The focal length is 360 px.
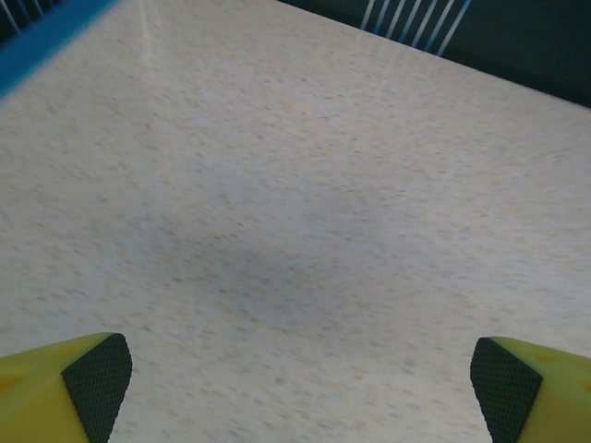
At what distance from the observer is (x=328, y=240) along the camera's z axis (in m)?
0.301

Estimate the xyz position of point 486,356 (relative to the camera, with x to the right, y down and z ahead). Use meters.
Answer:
(0.046, 0.033, 0.086)

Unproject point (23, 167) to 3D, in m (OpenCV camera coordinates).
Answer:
(-0.221, -0.043, 0.288)

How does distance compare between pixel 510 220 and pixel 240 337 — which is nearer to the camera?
pixel 240 337

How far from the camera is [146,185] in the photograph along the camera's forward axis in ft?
0.980

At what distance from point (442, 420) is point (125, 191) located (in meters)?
0.292

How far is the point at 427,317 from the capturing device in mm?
279

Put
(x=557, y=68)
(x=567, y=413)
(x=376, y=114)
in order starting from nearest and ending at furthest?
(x=567, y=413) < (x=376, y=114) < (x=557, y=68)

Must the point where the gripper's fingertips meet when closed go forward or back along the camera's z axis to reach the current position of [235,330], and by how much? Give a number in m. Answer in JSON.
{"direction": "forward", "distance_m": 0.157}

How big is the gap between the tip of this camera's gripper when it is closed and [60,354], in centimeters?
5.5

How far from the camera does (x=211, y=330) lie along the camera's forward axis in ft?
0.811

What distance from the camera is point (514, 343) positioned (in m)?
0.081

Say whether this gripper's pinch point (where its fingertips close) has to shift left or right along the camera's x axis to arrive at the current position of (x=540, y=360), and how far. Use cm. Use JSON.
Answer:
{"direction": "right", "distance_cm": 4.9}

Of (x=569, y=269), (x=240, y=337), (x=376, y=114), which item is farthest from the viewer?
(x=376, y=114)

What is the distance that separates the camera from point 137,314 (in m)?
0.244

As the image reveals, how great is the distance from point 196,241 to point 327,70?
0.877 feet

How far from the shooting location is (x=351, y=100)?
402mm

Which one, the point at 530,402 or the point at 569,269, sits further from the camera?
the point at 569,269

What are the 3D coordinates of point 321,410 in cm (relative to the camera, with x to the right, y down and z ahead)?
(1.7, 12.3, 23.2)

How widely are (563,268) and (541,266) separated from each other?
0.023 m

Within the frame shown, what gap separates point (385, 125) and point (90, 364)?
14.54 inches

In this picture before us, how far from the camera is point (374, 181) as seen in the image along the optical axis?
344 mm

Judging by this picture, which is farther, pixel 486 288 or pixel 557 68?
pixel 557 68

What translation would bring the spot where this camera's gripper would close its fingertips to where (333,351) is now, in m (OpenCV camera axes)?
(0.026, 0.058, 0.161)

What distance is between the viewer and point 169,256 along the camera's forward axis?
270mm

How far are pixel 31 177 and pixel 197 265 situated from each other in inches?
6.08

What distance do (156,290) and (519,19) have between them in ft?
1.697
